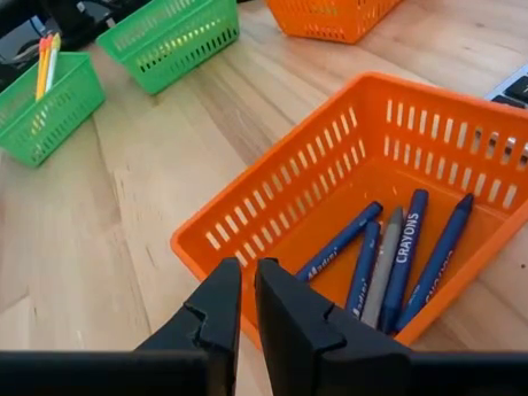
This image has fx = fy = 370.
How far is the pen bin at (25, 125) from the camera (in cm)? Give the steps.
True size ≈ 13.8 cm
Opposite edges: (1, 146), (88, 59)
Size in pixels = √((88 - 1)² + (146 - 59)²) = 123 px
Distance from the camera = focal length × true size / size in pixels = 370 × 13.8 / 123 = 41.5 cm
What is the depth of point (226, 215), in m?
0.211
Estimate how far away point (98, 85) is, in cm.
45.4
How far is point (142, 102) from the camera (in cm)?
42.5
